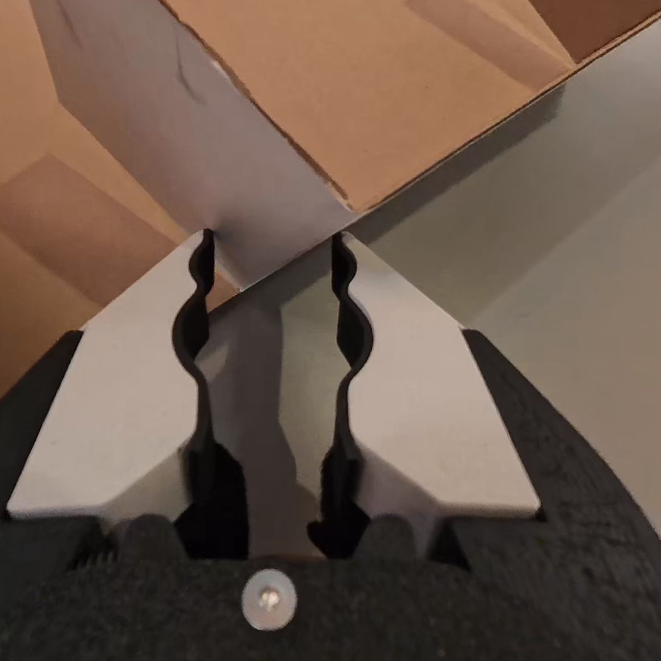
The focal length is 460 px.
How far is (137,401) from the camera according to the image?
76 mm

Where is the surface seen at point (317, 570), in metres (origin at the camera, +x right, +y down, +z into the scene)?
(-0.002, 0.026, 0.055)

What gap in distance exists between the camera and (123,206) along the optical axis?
0.18m

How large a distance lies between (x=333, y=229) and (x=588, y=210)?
7.09 inches

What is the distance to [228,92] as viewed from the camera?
96 millimetres

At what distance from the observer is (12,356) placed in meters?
0.16

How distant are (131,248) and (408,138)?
14.3cm

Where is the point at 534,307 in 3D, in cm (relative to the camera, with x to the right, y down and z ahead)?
(8.6, -1.3, 21.4)

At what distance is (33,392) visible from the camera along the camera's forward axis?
2.96 inches

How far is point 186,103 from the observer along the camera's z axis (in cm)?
11.0

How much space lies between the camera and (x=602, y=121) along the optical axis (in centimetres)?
25.5

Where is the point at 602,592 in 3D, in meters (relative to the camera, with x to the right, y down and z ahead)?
(0.031, 0.029, 0.062)

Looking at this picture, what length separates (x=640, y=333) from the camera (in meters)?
0.22

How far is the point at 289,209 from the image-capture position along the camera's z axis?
0.11 m
